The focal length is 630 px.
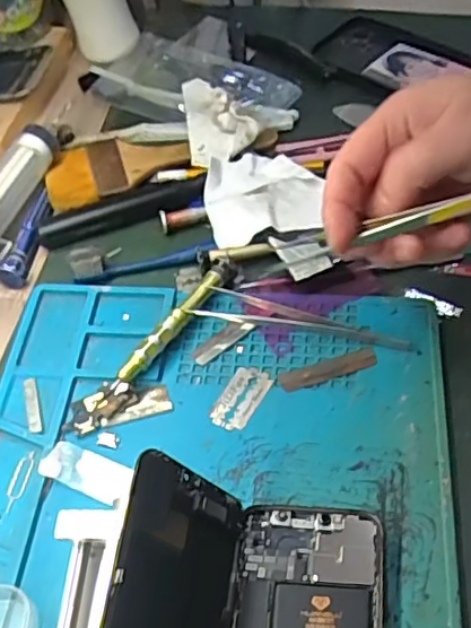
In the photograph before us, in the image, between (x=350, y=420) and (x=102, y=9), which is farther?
(x=102, y=9)

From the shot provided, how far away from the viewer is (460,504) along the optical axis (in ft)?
0.960

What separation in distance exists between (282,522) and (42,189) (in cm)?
29.2

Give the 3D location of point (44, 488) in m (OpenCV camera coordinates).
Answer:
(-0.097, 0.089, 0.316)

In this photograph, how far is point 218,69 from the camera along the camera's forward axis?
21.80 inches

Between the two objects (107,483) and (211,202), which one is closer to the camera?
(107,483)

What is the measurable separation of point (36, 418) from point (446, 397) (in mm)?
224

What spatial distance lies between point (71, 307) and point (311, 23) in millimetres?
353

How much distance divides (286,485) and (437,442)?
0.273 ft

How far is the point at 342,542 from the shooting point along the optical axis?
0.277m

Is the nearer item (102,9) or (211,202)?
(211,202)

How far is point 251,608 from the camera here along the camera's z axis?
26.1cm

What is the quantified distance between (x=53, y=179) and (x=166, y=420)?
0.674 ft

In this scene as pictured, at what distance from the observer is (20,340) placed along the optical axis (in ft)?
1.267

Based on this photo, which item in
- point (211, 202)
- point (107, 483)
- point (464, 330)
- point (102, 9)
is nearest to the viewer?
point (107, 483)

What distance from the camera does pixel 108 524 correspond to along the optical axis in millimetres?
271

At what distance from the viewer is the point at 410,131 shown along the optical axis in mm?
319

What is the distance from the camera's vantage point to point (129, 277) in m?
0.419

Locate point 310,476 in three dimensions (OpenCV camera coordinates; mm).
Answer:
(38, 83, 310)

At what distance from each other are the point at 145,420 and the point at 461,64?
0.404m

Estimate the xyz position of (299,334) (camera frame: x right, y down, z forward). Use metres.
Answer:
(0.038, 0.014, 0.372)

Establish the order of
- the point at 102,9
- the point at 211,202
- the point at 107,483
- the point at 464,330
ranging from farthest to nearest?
the point at 102,9
the point at 211,202
the point at 464,330
the point at 107,483

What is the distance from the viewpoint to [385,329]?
0.370m
